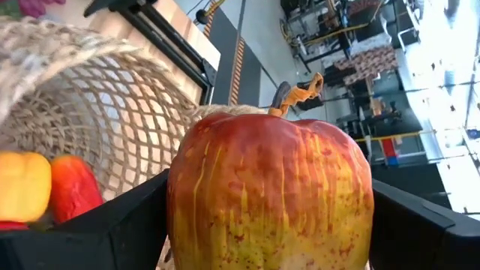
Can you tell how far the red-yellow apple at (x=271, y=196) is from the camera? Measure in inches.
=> Approximately 2.6 in.
